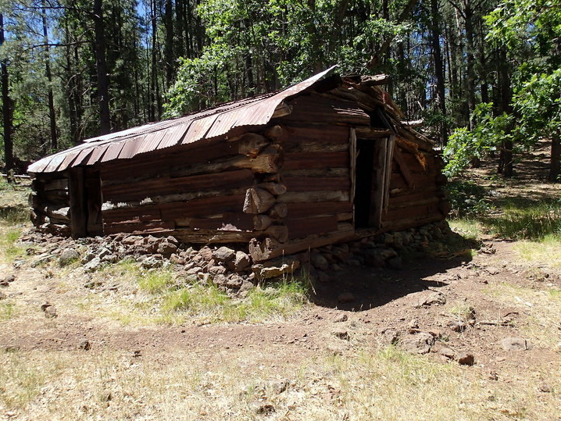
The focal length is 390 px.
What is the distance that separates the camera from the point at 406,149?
27.3ft

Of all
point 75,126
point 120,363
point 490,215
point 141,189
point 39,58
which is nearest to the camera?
point 120,363

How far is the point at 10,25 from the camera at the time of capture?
13.2 m

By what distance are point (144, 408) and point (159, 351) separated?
112cm

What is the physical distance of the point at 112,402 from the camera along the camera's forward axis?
10.2 feet

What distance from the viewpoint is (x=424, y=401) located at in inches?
118

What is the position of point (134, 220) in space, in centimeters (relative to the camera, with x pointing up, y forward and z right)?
(-20, 758, -285)

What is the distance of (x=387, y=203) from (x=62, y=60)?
22.4 m

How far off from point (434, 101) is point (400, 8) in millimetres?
8312

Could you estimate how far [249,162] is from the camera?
557 centimetres

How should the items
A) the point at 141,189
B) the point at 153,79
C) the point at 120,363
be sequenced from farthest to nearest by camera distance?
1. the point at 153,79
2. the point at 141,189
3. the point at 120,363

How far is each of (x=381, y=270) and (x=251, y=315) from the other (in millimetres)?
2755

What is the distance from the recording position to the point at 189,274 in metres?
6.03

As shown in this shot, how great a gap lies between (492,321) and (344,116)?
3880 millimetres

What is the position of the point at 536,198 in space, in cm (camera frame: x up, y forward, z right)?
(39, 1282, 858)

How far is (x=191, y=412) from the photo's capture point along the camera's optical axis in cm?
296

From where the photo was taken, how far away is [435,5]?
57.9ft

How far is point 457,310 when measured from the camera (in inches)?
188

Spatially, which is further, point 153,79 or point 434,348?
point 153,79

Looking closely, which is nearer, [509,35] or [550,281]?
[550,281]

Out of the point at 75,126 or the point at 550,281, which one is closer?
the point at 550,281

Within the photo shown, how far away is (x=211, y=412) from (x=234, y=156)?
12.2ft

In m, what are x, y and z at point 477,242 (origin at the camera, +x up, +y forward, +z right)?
(-0.71, 8.49, 4.35)
